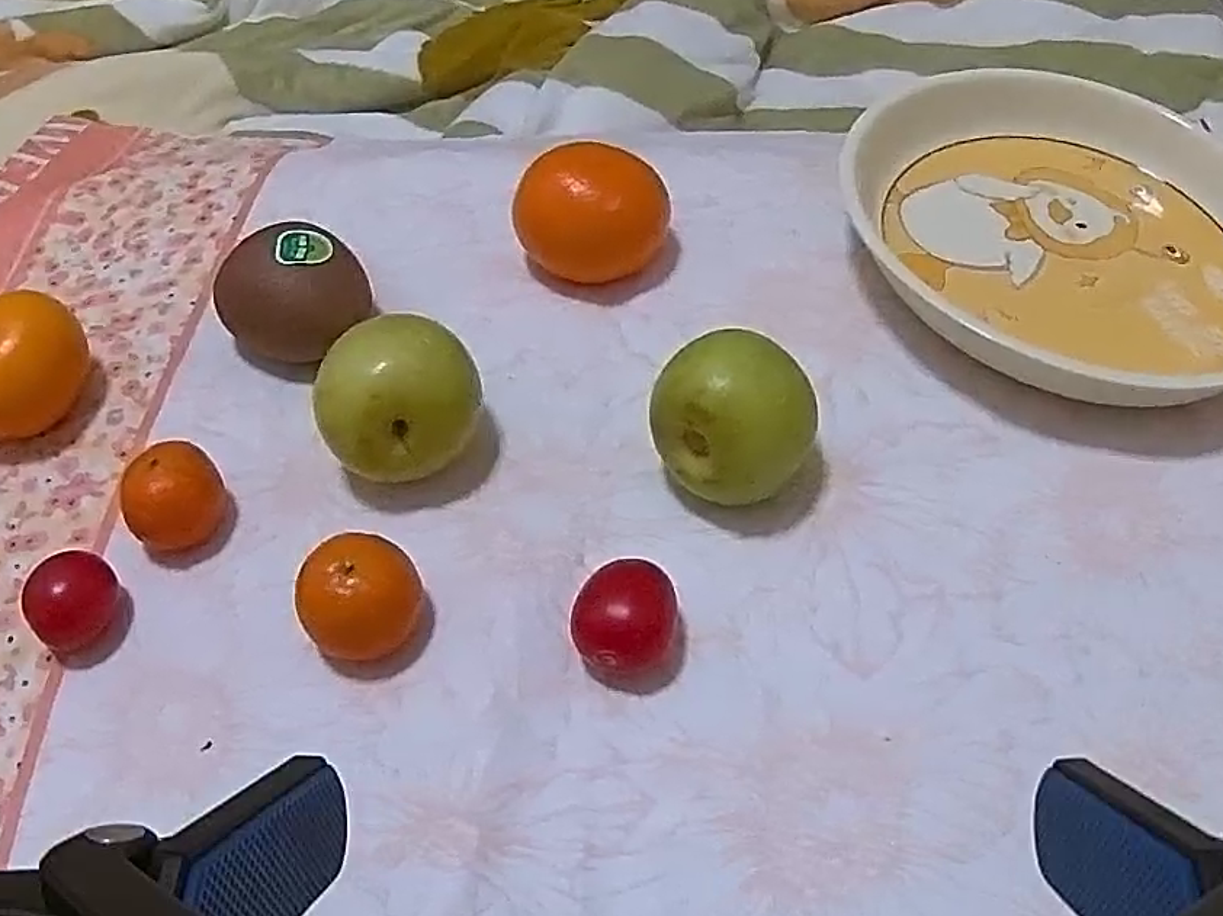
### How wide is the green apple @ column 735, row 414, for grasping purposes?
5.1 cm

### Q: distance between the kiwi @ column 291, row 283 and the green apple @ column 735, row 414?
16.8 cm

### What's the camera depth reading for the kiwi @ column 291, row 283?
36.0 cm

